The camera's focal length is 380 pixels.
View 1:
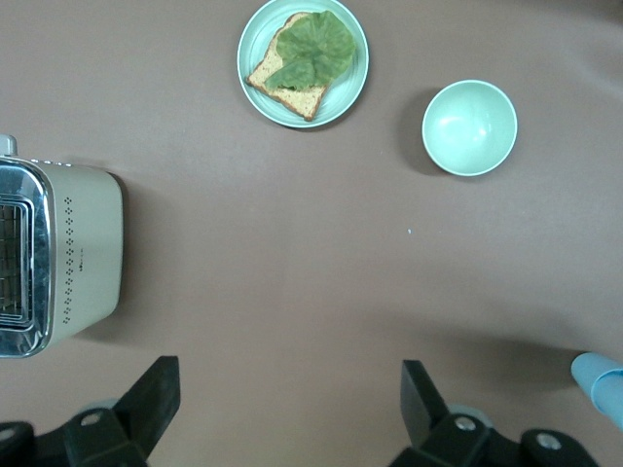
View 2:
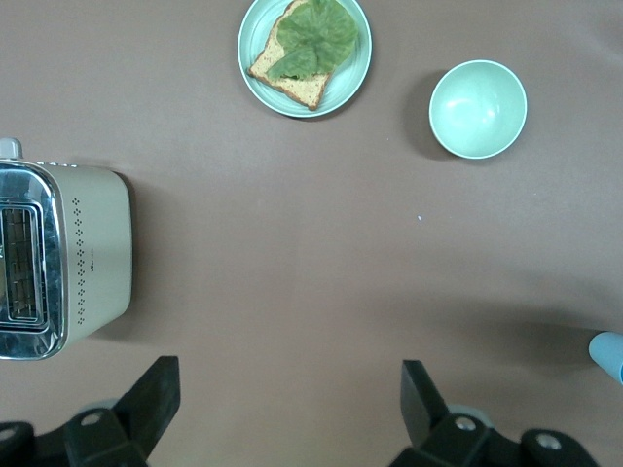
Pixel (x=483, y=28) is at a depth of 55.5 cm.
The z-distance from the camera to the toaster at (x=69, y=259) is 46.1 cm.
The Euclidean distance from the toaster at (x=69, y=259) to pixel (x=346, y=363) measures 43.6 cm.
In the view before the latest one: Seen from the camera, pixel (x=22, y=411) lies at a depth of 66.2 cm.
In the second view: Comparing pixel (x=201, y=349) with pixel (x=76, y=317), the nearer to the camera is pixel (x=76, y=317).
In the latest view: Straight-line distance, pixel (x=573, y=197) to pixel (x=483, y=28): 29.3 cm.
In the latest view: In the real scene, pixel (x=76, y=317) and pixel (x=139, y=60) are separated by 39.4 cm, point to point.
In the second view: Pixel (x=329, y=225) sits 60.4 cm from the camera.
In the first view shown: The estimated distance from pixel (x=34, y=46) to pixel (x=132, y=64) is 15.9 cm.
